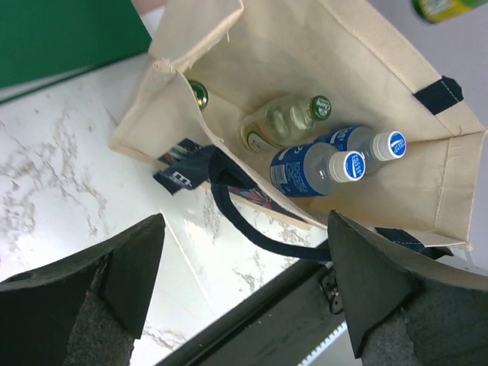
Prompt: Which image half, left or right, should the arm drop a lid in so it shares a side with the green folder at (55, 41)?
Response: Left.

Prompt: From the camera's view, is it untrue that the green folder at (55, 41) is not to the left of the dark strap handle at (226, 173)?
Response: Yes.

